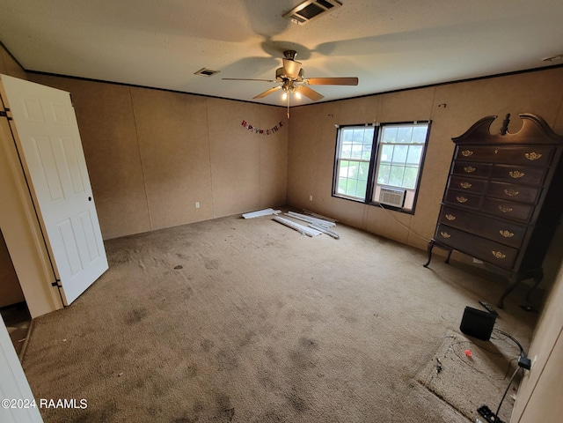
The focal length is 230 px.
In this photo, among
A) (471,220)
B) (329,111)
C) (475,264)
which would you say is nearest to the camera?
(471,220)

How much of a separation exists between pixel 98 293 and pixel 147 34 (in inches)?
104

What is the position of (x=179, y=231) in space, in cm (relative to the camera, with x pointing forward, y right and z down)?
(431, -193, 37)

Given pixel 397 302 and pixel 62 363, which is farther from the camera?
pixel 397 302

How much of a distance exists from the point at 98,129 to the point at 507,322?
5664 millimetres

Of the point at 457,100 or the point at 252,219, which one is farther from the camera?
the point at 252,219

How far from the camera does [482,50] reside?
2129mm

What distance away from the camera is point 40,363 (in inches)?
68.4

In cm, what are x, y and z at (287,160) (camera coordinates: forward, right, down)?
(597, 15, -132)

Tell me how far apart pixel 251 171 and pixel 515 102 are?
4417 mm

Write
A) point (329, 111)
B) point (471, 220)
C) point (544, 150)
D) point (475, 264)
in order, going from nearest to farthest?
point (544, 150)
point (471, 220)
point (475, 264)
point (329, 111)

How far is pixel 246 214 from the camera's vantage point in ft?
17.3

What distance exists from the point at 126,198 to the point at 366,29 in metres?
4.13

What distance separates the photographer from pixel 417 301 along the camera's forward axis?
8.20 feet

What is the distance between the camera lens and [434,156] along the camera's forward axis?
3.43m

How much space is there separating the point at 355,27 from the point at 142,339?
3095 millimetres

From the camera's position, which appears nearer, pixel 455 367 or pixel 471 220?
pixel 455 367

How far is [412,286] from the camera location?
2.76m

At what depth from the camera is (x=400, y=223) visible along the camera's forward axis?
396 centimetres

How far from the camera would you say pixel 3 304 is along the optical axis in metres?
2.31

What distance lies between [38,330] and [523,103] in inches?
216

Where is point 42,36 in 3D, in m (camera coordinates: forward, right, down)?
(2.00, -2.09, -1.53)

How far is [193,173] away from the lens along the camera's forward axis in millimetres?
4566
